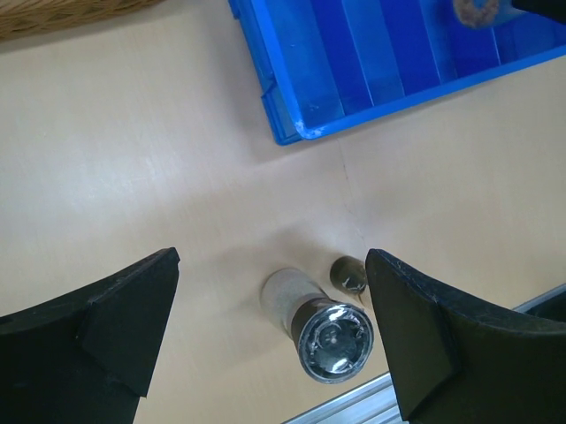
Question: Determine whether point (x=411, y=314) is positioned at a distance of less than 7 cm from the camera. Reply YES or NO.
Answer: NO.

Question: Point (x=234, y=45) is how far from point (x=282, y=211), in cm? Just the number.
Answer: 17.6

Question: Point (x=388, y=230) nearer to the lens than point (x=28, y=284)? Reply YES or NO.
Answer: NO.

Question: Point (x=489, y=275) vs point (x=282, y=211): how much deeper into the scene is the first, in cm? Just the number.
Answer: 9.2

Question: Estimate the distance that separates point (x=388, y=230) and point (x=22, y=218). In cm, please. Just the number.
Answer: 37.4

